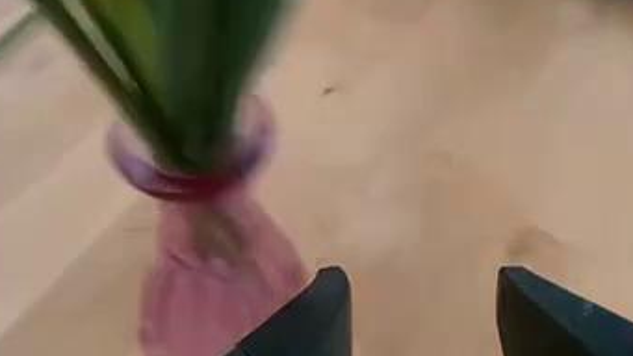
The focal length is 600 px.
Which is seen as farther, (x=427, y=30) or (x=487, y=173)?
(x=427, y=30)

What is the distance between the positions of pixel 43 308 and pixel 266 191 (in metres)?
0.11

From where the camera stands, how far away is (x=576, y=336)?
0.07 meters

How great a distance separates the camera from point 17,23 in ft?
1.15

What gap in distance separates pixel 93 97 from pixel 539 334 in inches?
11.49

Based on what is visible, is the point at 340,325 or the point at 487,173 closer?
the point at 340,325

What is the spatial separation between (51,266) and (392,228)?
0.15 meters

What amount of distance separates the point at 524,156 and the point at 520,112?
0.03m

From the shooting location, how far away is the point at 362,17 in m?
0.37

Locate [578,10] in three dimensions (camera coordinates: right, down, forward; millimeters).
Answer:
(173, -111, 387)

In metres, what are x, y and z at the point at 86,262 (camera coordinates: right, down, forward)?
(-0.101, 0.038, 0.274)

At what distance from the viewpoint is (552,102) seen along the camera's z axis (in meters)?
0.34

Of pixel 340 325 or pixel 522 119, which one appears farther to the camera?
pixel 522 119

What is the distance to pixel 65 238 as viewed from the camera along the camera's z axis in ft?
0.92

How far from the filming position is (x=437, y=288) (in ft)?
0.90

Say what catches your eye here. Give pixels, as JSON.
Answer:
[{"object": "pink vase", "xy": [197, 269]}]

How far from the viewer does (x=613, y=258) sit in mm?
286

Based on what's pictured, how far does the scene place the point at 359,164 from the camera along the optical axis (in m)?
0.31
